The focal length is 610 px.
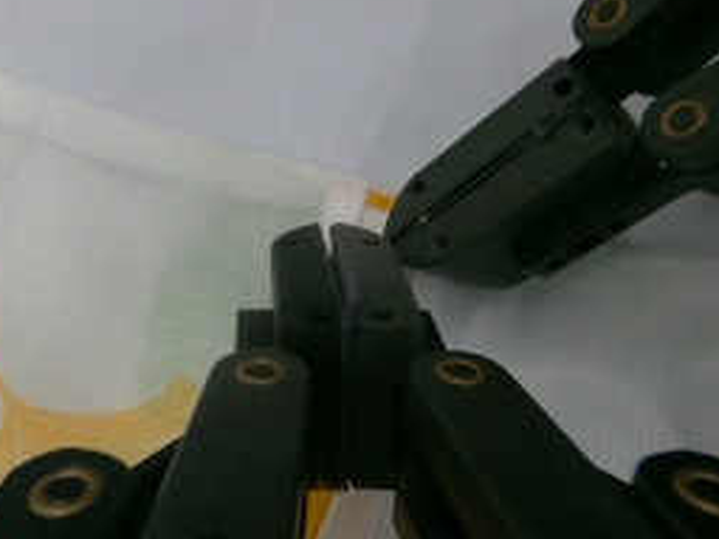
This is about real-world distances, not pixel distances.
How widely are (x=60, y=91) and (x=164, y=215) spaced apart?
41 millimetres

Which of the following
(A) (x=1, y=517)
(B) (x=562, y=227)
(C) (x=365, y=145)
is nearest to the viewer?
(A) (x=1, y=517)

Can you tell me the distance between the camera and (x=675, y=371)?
4.36 inches

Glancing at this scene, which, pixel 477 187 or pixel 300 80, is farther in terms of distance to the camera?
pixel 300 80

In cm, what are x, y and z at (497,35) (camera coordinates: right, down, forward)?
(3.0, -5.2, 14.2)

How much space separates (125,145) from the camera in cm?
12.3

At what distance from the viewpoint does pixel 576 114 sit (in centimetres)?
8.9

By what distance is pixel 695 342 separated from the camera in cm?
11.3

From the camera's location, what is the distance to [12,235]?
0.113 metres

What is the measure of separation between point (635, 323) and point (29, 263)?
0.112m

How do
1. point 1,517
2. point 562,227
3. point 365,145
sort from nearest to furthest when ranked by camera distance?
point 1,517 < point 562,227 < point 365,145

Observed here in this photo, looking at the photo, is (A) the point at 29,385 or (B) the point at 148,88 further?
(B) the point at 148,88

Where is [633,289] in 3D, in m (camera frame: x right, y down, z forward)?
(0.048, 0.004, 0.116)

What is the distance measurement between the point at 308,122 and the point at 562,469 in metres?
0.094

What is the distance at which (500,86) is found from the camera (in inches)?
5.36

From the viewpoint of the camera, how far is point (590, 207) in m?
0.093

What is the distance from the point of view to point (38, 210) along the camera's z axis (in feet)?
0.380

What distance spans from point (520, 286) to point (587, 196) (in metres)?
0.026

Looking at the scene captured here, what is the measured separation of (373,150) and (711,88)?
0.203 ft

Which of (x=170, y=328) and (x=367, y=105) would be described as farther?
(x=367, y=105)

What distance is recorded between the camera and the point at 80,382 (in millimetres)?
102

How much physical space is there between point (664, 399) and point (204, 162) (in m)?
0.095

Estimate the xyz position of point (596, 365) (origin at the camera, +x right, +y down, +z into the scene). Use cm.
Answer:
(4.0, 1.7, 11.0)
